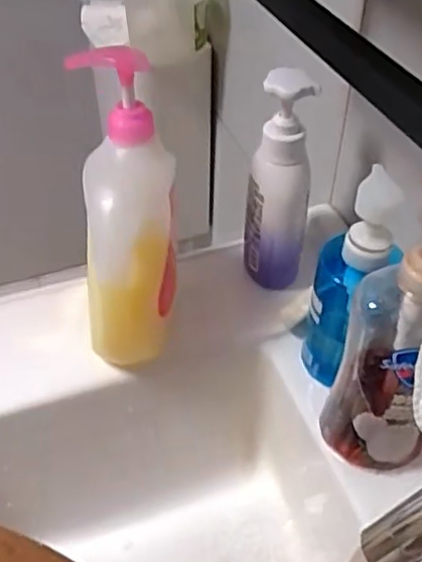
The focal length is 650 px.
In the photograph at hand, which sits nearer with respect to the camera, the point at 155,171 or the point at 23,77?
the point at 155,171

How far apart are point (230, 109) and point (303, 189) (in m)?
0.483

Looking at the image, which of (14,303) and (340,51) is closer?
(340,51)

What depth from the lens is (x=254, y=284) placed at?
639mm

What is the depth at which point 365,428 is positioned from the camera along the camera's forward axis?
483 mm

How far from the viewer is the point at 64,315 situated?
582 millimetres

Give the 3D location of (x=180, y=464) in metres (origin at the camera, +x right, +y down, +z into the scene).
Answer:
(-0.026, 0.161, 0.601)

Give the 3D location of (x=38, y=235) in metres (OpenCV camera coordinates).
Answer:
(-0.502, -0.138, 1.909)

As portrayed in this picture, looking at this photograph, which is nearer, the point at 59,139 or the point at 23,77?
the point at 23,77

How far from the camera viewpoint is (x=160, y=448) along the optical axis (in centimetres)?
58.3

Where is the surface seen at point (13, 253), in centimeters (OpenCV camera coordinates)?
(-58.1, -8.6, 193.6)

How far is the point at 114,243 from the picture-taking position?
0.498 m

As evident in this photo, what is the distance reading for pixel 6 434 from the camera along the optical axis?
543 millimetres

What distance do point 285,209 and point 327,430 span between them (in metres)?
0.195

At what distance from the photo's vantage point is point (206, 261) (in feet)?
2.150

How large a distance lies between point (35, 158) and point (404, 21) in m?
1.366

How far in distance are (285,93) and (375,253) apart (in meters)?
0.145

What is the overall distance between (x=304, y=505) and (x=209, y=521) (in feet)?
0.284

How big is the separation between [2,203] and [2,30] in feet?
1.933

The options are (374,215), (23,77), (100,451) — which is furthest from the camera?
(23,77)

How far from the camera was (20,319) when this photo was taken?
59.1cm

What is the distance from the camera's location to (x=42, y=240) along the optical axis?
1.920m

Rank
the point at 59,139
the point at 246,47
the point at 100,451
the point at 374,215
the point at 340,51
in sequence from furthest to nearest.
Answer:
the point at 59,139 > the point at 246,47 > the point at 100,451 > the point at 374,215 > the point at 340,51
